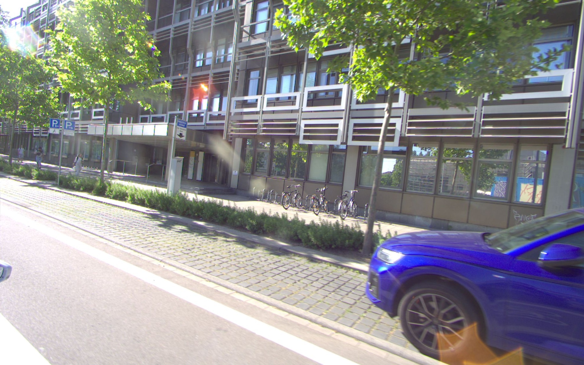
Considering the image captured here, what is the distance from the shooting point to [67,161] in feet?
106

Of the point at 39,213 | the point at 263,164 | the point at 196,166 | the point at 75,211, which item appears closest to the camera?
the point at 39,213

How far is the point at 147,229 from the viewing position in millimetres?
7221

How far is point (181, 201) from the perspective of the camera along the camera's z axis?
373 inches

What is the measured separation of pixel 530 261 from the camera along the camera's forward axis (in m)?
2.71

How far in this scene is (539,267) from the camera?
8.59 ft

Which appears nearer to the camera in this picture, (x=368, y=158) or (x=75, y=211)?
(x=75, y=211)

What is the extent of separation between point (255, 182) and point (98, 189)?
776 cm

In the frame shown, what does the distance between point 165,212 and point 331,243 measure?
5815 mm

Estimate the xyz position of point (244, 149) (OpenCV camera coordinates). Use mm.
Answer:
(-2965, -2435, 18239)

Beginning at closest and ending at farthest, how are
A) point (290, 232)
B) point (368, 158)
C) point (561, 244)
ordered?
point (561, 244) → point (290, 232) → point (368, 158)

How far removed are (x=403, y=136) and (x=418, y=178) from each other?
2.00 m

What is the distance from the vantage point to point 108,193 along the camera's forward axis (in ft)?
38.2

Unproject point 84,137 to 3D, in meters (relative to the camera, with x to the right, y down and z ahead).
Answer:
(-21.45, -5.27, 30.76)

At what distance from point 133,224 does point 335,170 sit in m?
9.66

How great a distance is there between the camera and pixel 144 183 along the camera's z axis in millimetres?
18798

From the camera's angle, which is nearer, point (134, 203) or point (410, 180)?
point (134, 203)

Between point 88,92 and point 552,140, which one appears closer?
point 552,140

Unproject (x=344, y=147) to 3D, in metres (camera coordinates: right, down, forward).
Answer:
(2.51, -2.02, 14.71)

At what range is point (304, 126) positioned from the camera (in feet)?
47.5

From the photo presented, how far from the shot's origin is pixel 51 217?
24.7 ft

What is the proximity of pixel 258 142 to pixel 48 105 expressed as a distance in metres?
14.6

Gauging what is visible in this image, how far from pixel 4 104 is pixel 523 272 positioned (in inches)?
1063
